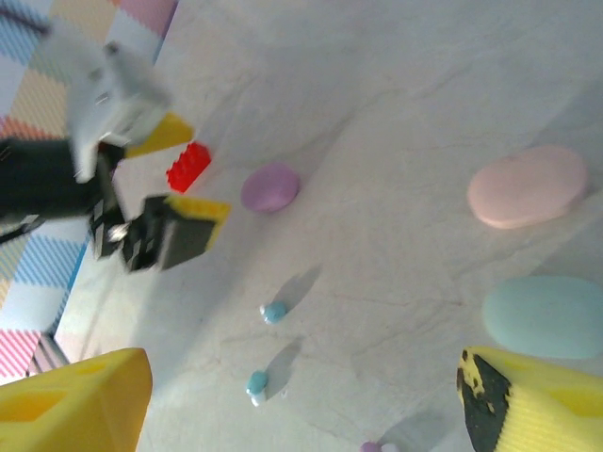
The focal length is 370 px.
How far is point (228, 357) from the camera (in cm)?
35.8
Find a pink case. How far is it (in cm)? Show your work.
Position in the image: (528, 185)
Edges: (517, 154), (540, 222)
Size in the image = sqrt((540 - 517)**2 + (222 - 154)**2) = 72 px
Real size ~ 4.2 cm
Distance = focal length * real size / size in the image = 370 * 4.2 / 72 = 21.6 cm
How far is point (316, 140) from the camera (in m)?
0.359
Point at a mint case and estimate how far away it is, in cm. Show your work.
Position in the image: (546, 315)
Edges: (542, 275), (542, 356)
Size in the image = 356 - 275 = 81 px
Real size ~ 4.1 cm
Distance = focal length * real size / size in the image = 370 * 4.1 / 81 = 18.7 cm
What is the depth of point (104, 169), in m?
0.238
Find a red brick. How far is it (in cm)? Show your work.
Position in the image: (188, 167)
Edges: (170, 187), (205, 146)
Size in the image = sqrt((205 - 170)**2 + (187 - 146)**2) = 54 px
Real size ~ 6.9 cm
Distance = focal length * real size / size in the image = 370 * 6.9 / 54 = 47.3 cm
